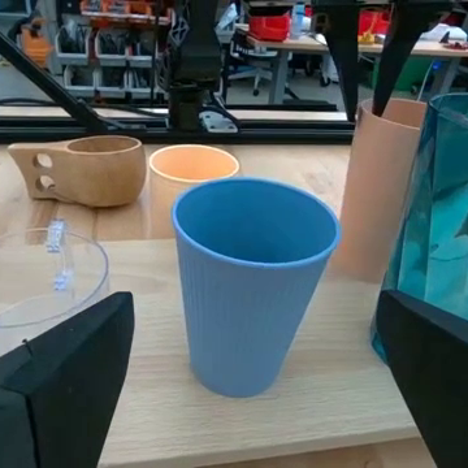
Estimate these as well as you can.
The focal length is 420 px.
Question: From the camera's view, which side of the tan mug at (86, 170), right or left, is nearer to the gripper?
a) right b) left
Answer: a) right

Question: A tray lid slides in from the camera's right side. Which is hidden first: the blue cup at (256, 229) or the tan mug?
a) the tan mug b) the blue cup
Answer: b) the blue cup

